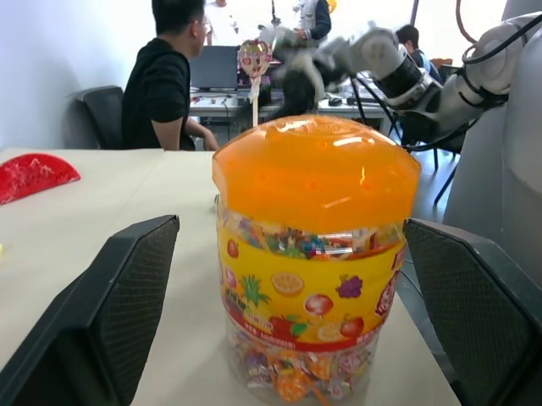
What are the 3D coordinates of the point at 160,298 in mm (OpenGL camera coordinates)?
(-28, -24, -86)

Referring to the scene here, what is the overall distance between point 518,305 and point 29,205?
2.135ft

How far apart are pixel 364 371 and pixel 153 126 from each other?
930 mm

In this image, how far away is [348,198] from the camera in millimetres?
169

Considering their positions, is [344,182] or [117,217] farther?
[117,217]

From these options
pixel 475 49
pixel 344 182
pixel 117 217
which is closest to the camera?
pixel 344 182

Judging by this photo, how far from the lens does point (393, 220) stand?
18.4 cm

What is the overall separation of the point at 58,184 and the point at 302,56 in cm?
49.4

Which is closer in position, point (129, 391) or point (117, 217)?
point (129, 391)

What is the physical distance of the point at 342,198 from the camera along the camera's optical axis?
0.168m

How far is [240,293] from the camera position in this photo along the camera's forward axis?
0.210m

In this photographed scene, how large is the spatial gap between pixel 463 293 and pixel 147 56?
114.4 cm

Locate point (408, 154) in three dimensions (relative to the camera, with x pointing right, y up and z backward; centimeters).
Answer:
(8.9, 3.2, -21.1)

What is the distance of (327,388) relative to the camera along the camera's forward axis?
0.783ft

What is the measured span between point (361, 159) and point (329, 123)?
0.137ft

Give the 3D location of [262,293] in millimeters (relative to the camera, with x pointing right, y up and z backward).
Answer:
(-4, -52, -196)

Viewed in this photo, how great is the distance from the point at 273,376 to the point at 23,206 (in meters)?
0.517

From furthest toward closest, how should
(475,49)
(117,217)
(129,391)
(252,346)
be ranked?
(117,217) → (475,49) → (252,346) → (129,391)

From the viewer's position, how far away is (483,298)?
66 mm

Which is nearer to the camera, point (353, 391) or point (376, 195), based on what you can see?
point (376, 195)

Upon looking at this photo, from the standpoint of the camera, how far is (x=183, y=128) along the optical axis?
110.9 centimetres

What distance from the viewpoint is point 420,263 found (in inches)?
3.73

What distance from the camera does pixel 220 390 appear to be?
261 mm
